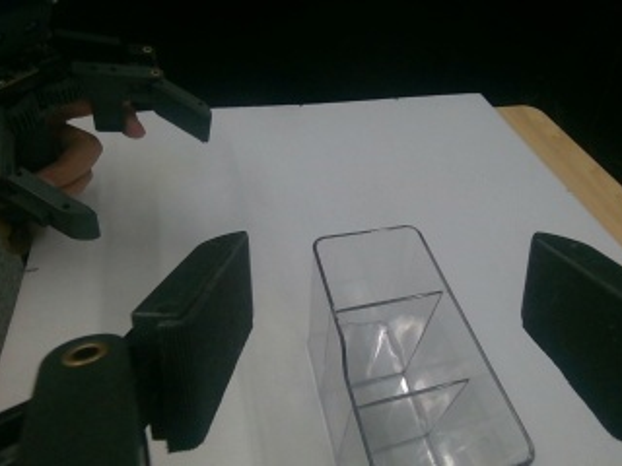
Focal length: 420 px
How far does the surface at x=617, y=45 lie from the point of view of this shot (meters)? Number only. 1.234
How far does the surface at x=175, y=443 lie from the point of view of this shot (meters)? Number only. 0.070
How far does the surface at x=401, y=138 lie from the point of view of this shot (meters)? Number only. 0.482
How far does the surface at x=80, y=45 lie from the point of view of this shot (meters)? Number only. 0.257
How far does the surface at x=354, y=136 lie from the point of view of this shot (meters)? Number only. 0.476
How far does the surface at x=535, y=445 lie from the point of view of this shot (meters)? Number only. 0.255
